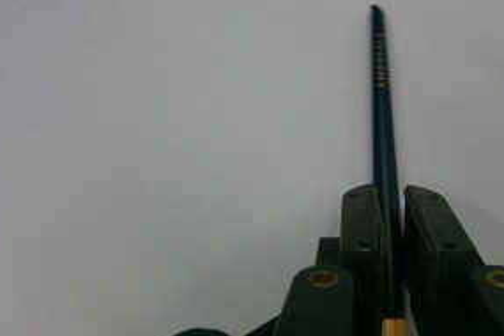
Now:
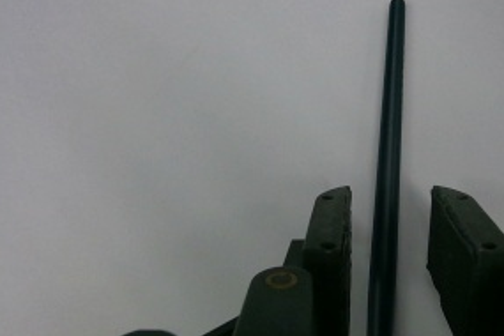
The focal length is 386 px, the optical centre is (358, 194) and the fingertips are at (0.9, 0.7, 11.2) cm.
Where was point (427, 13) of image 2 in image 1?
[404, 21]
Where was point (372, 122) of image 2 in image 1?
[364, 126]
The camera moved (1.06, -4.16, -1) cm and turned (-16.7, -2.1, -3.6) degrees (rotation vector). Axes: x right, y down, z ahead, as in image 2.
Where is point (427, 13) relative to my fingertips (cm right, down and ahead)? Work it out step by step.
Match in image 1: (404, 21)
Lens distortion: small
Corrected for the turn = (404, 21) rotated by (16.7, 2.1, 3.6) degrees = (447, -137)
Shift in y = -137 - 13 = -150 px
Pixels from centre = -137 - 194 = -331 px
Depth = (focal length · move down - pixels from centre · move ahead) / shift = (386 · (-4.16) - (-331) · (-1)) / (-150) = (-1605.76 - 331) / (-150) = -1936.76 / (-150) = 12.9 cm
Right of the camera = (x - centre x) · depth / focal length = (427 - 358) · 12.9 / 386 = 2.3 cm
Down from the camera = (y - centre y) · depth / focal length = (13 - 194) · 12.9 / 386 = -6.0 cm
Offset = (right, down, depth) - fingertips = (2.3, -6.0, 12.9) - (0.9, 0.7, 11.2) = (1.4, -6.7, 1.7) cm
Would the fingertips close on that exact spot? no
